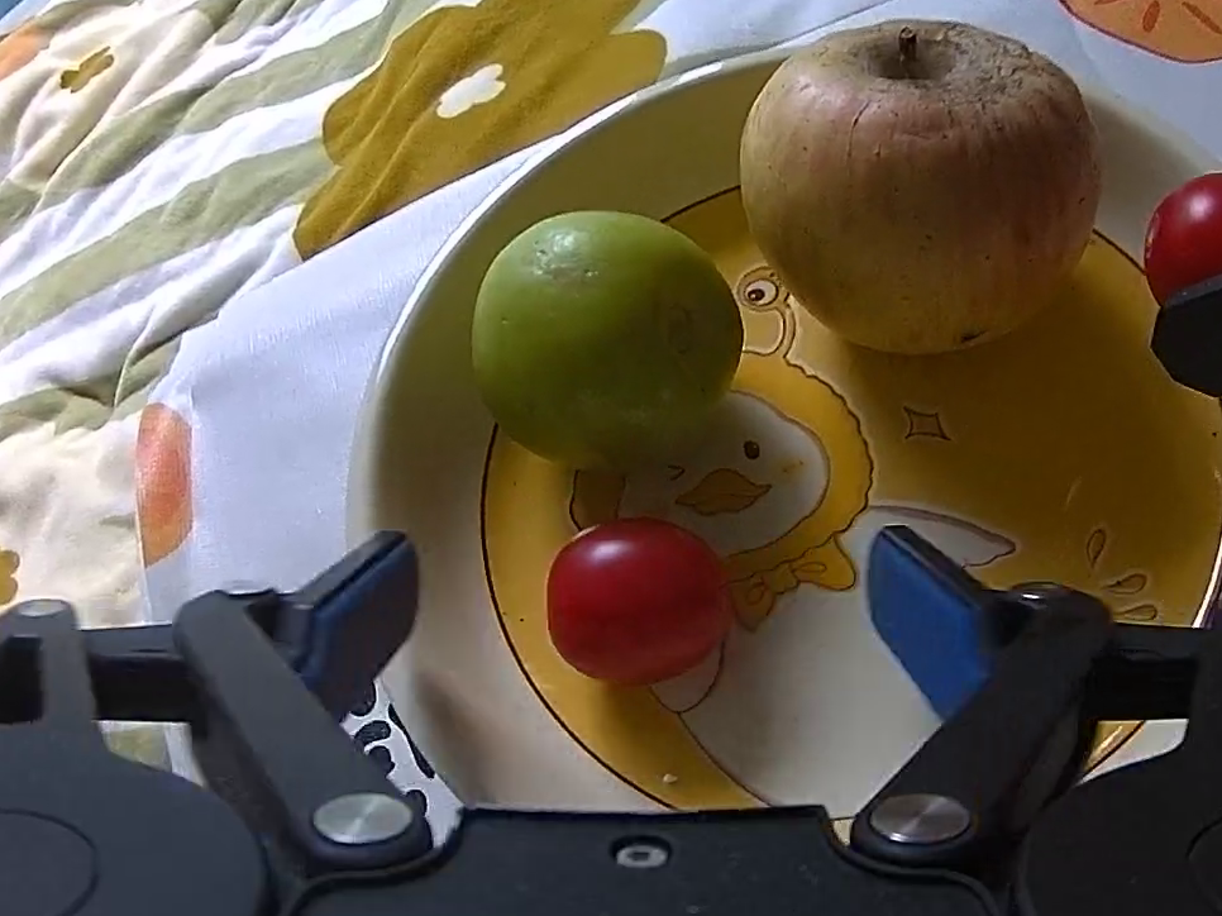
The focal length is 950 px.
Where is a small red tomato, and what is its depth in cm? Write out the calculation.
Location: (636, 602)
Opposite edges: (546, 618), (729, 587)
Size in pixels = √((729 - 546)² + (618 - 587)²) = 186 px
Physical size ≈ 3.3 cm
Depth = focal length × physical size / size in pixels = 950 × 3.3 / 186 = 16.9 cm
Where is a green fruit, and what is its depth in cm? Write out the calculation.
Location: (609, 337)
Opposite edges: (471, 332), (742, 349)
Size in pixels = √((742 - 471)² + (349 - 332)²) = 272 px
Physical size ≈ 5.4 cm
Depth = focal length × physical size / size in pixels = 950 × 5.4 / 272 = 18.9 cm
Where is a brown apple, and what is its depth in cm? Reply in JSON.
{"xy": [919, 185], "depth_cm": 15.7}
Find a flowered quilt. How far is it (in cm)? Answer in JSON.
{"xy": [153, 115], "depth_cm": 71.3}
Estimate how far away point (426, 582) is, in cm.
17.7
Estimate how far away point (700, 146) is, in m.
0.231
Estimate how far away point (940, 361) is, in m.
0.199
